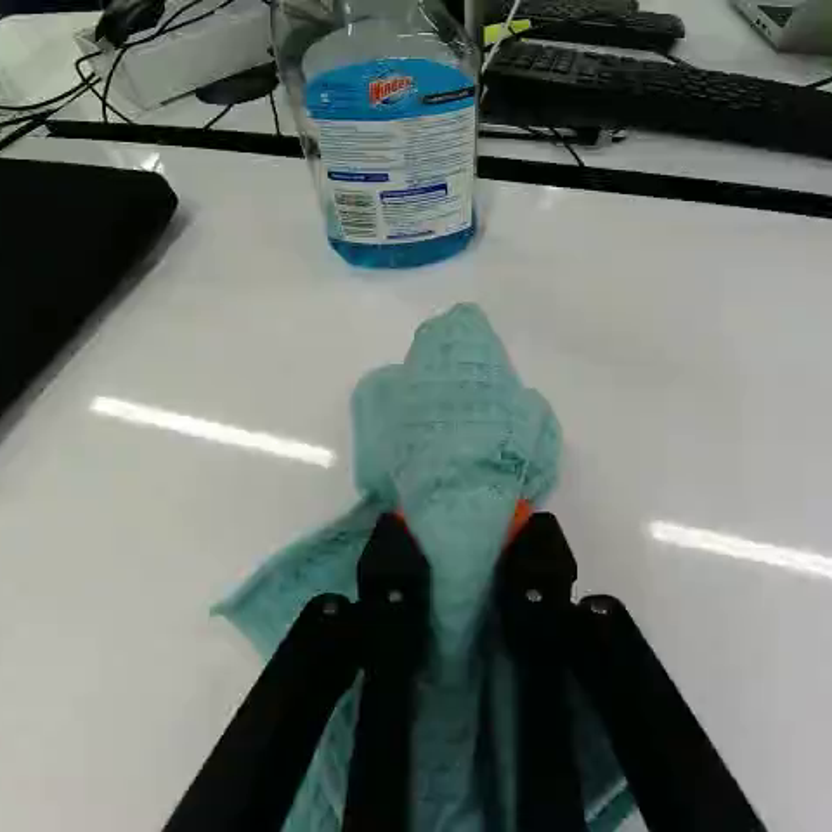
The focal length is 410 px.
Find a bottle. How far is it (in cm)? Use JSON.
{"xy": [378, 73], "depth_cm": 21.0}
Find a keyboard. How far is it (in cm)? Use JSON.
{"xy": [539, 85], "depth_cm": 38.5}
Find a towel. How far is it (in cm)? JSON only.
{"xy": [455, 442], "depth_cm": 16.2}
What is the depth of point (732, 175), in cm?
36.7
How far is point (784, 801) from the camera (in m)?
0.150
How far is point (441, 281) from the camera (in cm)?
30.1
